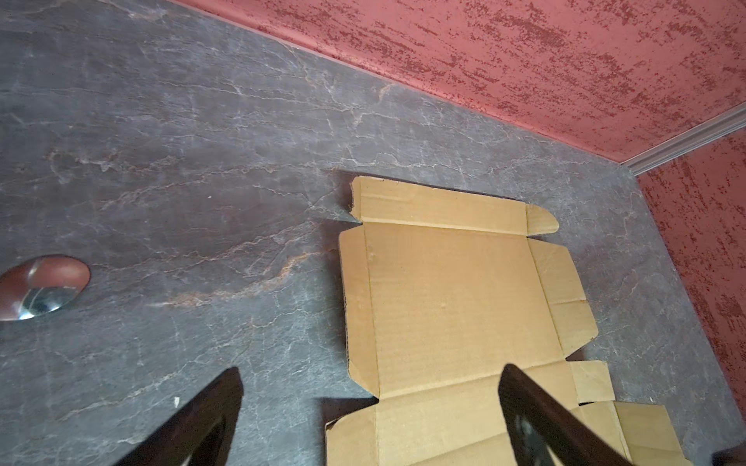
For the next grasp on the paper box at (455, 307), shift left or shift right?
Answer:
Right
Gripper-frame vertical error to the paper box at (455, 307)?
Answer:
121 mm down
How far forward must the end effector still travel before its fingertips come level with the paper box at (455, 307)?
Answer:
170 mm
